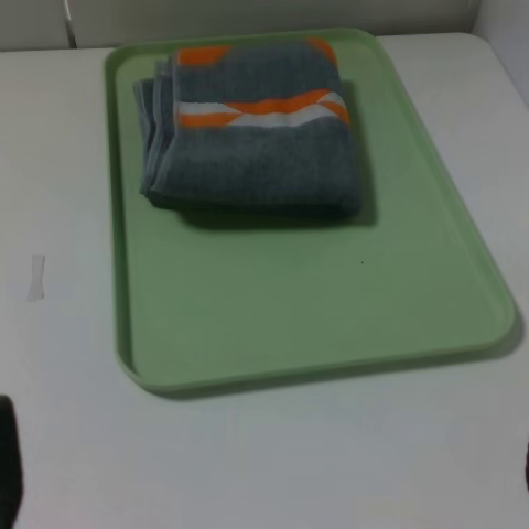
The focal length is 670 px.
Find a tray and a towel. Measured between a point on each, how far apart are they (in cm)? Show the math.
Tray: at (228, 298), depth ≈ 44.8 cm
Towel: at (250, 120), depth ≈ 48.9 cm
Difference in the image plane ≈ 12.8 cm
Depth difference = 48.9 − 44.8 = 4.1 cm
Total distance = √(difference in the image plane² + depth difference²) = √(12.8² + 4.1²) = 13.4 cm
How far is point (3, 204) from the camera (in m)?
0.498
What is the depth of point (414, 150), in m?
0.541
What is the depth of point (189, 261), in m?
0.466
